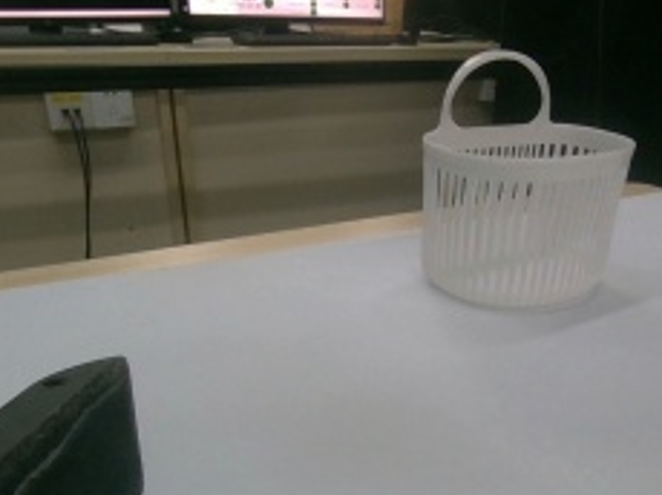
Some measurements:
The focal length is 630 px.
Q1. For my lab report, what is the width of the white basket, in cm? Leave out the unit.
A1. 11.8

